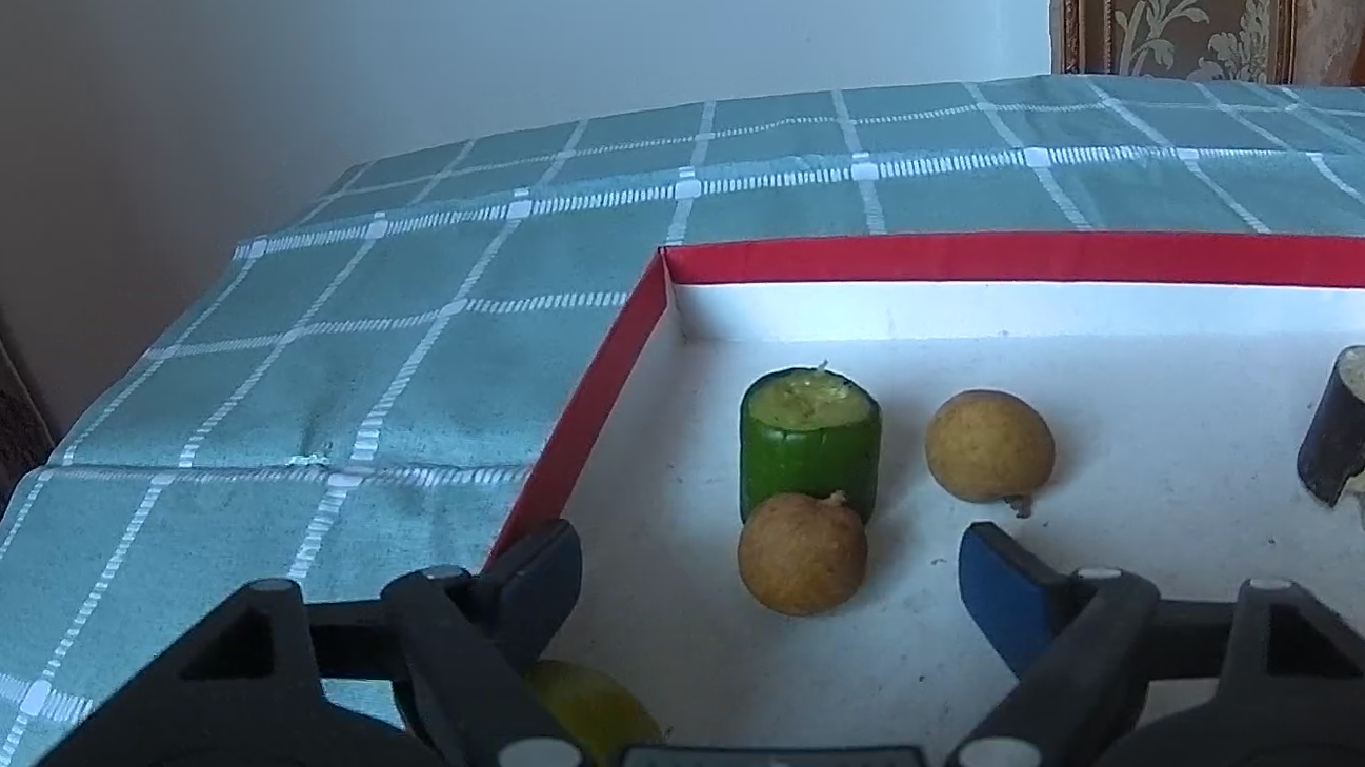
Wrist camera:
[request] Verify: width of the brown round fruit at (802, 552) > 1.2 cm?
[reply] yep
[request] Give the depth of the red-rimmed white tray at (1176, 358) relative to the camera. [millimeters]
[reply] Somewhere near 223 mm.
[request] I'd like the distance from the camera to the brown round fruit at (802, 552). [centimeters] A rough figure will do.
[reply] 15 cm.
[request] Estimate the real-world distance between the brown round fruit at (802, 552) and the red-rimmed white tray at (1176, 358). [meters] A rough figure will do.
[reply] Somewhere around 0.15 m.
